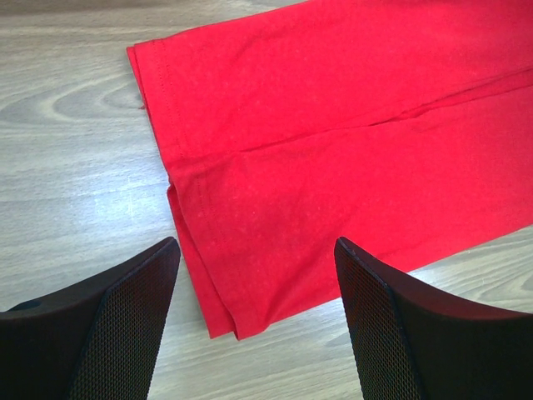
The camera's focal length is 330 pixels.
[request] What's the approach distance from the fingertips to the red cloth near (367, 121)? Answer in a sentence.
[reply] In the gripper's forward direction, the gap from the tips to the red cloth near (367, 121) measures 5.4 inches.
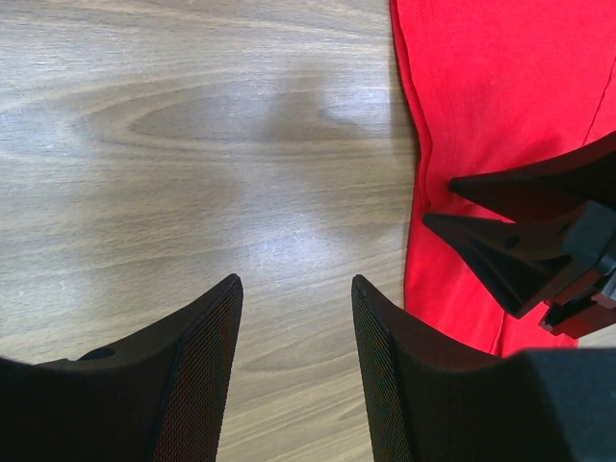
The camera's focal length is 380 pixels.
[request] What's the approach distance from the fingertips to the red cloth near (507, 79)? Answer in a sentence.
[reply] In the gripper's forward direction, the gap from the tips to the red cloth near (507, 79) measures 6.4 inches.
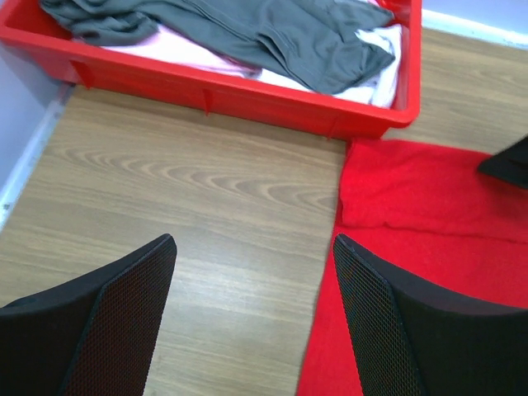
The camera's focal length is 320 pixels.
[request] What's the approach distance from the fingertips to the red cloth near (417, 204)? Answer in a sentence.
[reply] In the gripper's forward direction, the gap from the tips to the red cloth near (417, 204) measures 5.8 inches.
